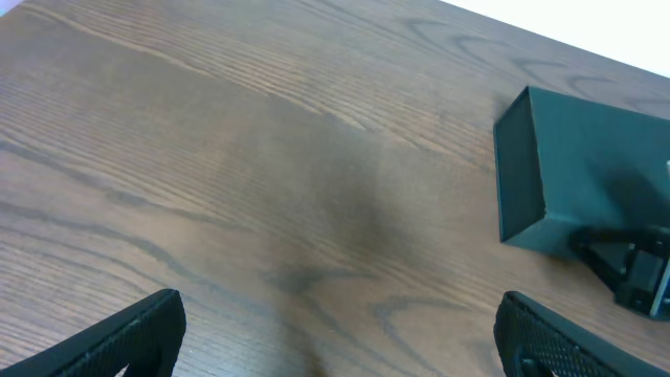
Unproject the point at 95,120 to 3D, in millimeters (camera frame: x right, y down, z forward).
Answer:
(-285, -80, 395)

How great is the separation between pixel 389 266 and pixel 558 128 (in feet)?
0.81

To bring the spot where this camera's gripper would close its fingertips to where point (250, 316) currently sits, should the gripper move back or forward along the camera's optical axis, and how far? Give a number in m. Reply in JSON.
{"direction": "forward", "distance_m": 0.227}

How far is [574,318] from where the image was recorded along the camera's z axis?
0.37m

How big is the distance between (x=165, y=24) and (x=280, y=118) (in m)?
0.23

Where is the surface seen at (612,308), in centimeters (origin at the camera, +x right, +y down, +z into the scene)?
(31.0, 13.5, 38.0)

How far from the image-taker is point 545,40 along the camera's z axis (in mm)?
600

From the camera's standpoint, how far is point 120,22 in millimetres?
474

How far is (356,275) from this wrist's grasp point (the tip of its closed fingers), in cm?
26.6

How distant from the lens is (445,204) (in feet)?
1.35

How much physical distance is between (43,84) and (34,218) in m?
0.18

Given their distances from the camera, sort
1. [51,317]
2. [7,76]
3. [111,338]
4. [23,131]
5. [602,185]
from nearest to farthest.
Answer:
[111,338], [51,317], [602,185], [23,131], [7,76]

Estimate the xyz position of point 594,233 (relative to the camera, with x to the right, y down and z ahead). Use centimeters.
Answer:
(25.0, 4.3, 32.9)

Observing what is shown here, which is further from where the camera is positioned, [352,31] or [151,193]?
[352,31]

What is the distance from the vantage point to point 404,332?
335mm

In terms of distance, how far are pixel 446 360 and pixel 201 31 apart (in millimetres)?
521

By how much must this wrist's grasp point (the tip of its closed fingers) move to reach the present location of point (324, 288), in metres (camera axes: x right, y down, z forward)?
(-0.014, 0.067, 0.248)

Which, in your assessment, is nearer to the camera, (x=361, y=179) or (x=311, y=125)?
(x=361, y=179)

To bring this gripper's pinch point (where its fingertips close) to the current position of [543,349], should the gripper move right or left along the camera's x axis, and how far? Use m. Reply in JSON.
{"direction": "right", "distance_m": 0.046}

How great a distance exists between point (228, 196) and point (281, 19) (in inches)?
12.24

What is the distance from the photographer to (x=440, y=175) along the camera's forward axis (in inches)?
16.93

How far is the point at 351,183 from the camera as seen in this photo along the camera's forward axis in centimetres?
40.5

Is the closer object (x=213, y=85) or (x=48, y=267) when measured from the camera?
(x=48, y=267)

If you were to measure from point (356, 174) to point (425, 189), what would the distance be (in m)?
0.09

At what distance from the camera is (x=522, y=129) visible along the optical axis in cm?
40.4

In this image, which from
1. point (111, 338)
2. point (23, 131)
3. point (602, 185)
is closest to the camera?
point (111, 338)

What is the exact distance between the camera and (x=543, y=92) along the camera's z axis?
0.41 m
